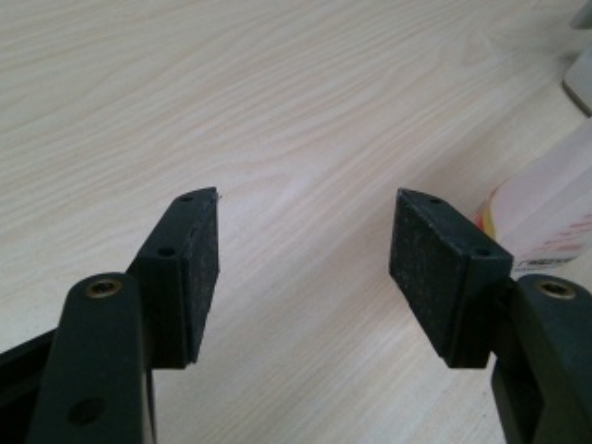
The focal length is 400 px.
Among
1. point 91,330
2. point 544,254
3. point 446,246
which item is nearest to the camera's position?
point 91,330

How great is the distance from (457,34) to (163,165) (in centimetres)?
28.9

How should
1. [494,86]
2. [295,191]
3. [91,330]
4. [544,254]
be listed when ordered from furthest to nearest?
[494,86] > [295,191] > [544,254] > [91,330]

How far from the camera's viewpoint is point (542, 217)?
0.152m

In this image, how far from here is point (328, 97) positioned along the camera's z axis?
0.910 ft

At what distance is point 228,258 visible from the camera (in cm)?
19.6

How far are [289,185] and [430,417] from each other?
5.21 inches

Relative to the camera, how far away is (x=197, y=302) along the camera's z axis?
0.086 metres

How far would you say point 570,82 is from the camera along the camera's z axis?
1.080 feet

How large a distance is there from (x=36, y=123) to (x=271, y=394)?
19.5 centimetres

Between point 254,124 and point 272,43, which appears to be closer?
point 254,124

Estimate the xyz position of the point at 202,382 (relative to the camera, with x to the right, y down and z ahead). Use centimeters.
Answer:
(-3.9, 6.6, 16.3)

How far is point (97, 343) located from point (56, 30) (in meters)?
0.289

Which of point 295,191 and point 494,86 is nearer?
point 295,191

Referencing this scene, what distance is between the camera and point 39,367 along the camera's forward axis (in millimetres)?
67

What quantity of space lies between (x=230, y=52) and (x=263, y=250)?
0.534 feet

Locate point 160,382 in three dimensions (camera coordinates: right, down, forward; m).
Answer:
(-0.055, 0.065, 0.160)

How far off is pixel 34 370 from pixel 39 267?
13.0 cm

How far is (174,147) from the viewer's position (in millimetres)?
229

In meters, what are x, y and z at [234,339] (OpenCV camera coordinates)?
(-0.027, 0.051, 0.175)

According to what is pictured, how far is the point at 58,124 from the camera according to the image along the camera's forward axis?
0.729 feet

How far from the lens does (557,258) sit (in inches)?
7.59

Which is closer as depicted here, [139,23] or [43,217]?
[43,217]
